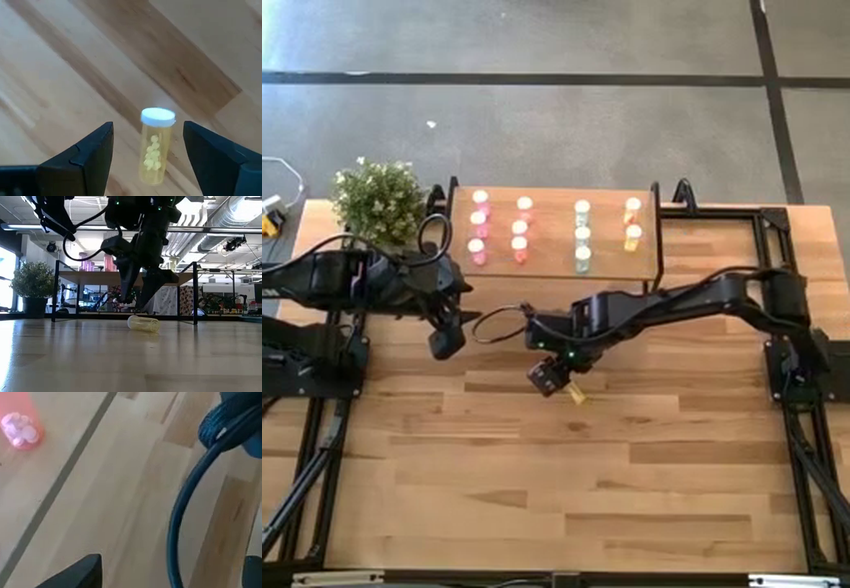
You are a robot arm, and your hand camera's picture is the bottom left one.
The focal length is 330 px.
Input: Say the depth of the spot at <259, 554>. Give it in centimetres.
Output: It's 31.8 cm away.
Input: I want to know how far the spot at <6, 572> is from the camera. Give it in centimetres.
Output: I'd say 17.9 cm.
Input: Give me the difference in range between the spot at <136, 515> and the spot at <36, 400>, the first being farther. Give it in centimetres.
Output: That's about 11.2 cm.
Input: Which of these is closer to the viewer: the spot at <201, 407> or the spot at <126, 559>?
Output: It's the spot at <126, 559>.
